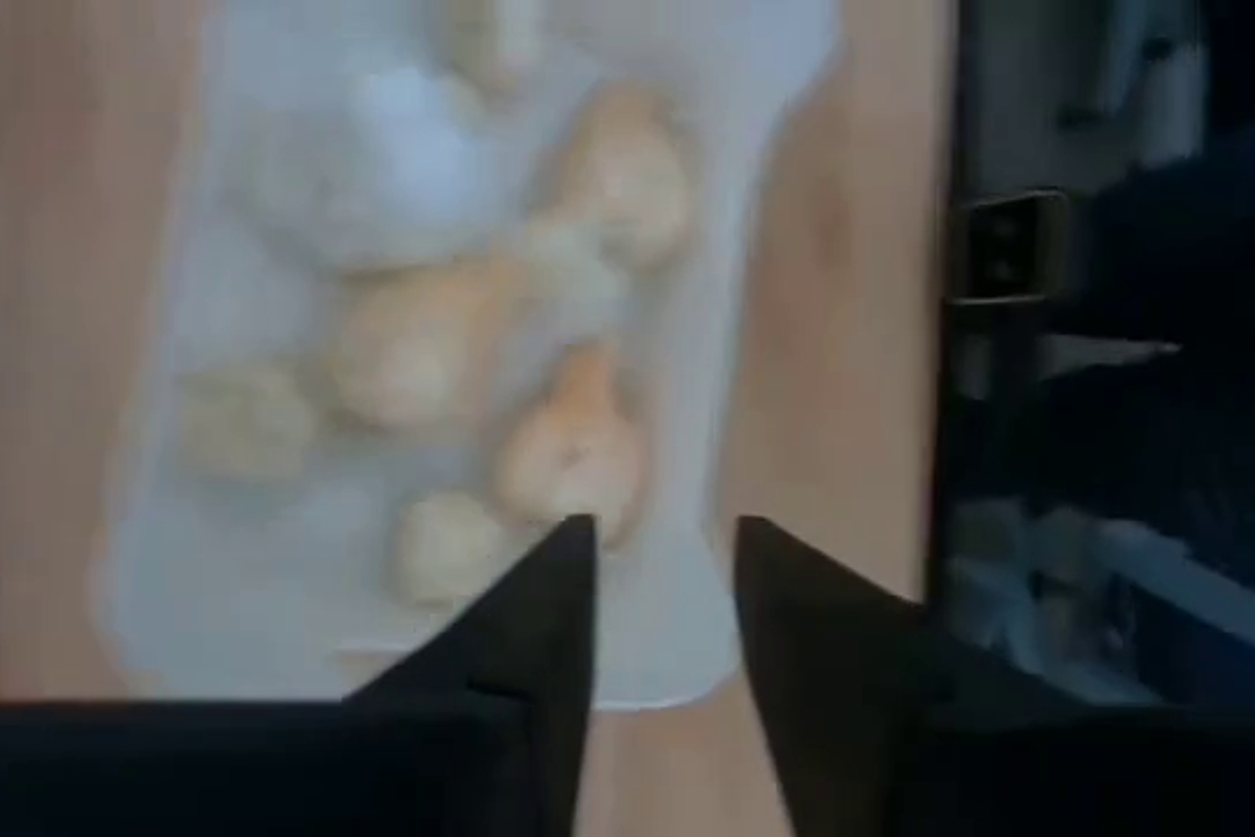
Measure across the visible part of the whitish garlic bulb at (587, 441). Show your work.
True size ≈ 3.7 cm
Edge pixels: (530, 413), (645, 470)
Apparent size = √((645 - 530)² + (470 - 413)²) = 128 px
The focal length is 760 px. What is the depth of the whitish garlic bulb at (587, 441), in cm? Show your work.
Depth = focal length · true size / apparent size = 760 · 3.7 / 128 = 22.0 cm
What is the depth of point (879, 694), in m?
0.063
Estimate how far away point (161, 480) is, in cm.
19.9
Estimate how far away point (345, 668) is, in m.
0.222
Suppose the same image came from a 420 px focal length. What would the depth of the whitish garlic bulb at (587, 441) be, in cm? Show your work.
Depth = focal length · true size / apparent size = 420 · 3.7 / 128 = 12.1 cm
